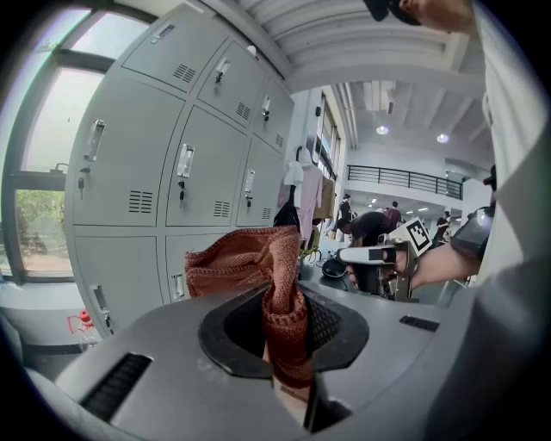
**Question:** distance camera the reddish-brown knitted cloth at 271,294
1. 7.8 cm
2. 3.8 cm
**Answer:** 1

**Question:** What margin of depth does the spot at pixel 380,183 have over the spot at pixel 275,299?
1. 270.3 cm
2. 410.3 cm
**Answer:** 2

**Question:** Distance of the spot at pixel 316,225 from the lens?
1. 157.4 cm
2. 73.9 cm
**Answer:** 1

**Question:** Distance of the spot at pixel 170,125 from the lens?
1. 28.0 cm
2. 19.2 cm
**Answer:** 1

